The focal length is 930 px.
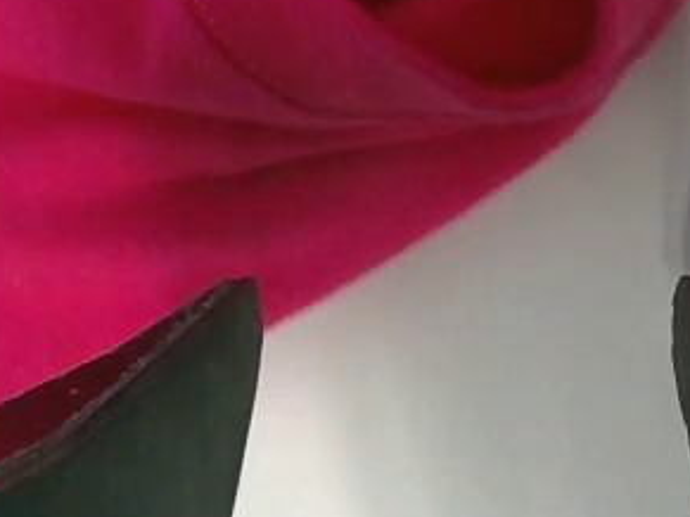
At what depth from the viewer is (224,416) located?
13.3 cm

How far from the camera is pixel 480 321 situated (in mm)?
179

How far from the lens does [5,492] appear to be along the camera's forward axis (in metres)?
0.075

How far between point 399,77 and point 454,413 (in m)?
0.076

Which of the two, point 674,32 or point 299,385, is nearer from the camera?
point 674,32

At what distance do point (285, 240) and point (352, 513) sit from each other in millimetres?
76

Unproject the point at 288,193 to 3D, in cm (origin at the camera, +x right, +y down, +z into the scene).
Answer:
(-1.0, -1.2, 16.4)

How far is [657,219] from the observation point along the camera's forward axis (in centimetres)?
15.4

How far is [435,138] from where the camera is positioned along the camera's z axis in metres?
0.155

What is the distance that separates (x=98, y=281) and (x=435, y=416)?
0.071 metres

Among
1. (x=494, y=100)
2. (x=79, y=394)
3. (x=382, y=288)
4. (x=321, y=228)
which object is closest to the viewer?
(x=79, y=394)

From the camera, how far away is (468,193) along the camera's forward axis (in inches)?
6.23

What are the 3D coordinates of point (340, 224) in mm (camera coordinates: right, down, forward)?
(-1, -6, 163)

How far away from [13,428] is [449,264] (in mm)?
100

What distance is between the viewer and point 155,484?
10.6 cm

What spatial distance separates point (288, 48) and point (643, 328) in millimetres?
78

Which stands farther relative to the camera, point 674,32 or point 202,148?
point 202,148

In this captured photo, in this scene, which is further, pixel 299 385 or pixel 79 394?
pixel 299 385

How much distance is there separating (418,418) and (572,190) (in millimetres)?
61

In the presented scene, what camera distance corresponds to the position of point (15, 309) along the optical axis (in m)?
0.182

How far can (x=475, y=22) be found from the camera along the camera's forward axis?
5.64 inches

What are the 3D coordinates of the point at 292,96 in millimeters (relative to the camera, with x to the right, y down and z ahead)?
(-9, -27, 152)

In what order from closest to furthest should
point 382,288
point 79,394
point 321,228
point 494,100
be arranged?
1. point 79,394
2. point 494,100
3. point 321,228
4. point 382,288
